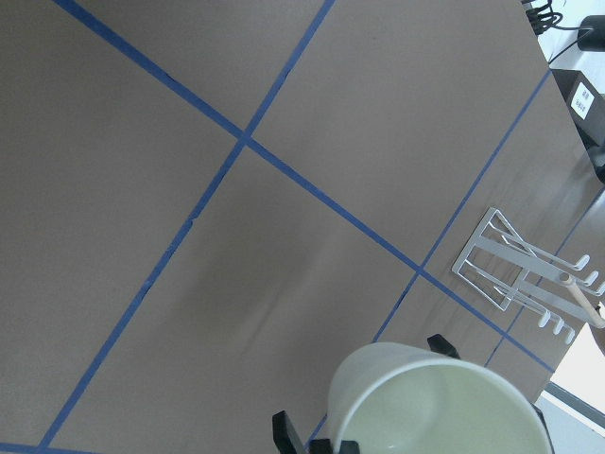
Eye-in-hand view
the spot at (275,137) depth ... 19.1 in
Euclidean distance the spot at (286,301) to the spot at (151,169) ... 9.9 in
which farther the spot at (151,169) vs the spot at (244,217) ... The spot at (244,217)
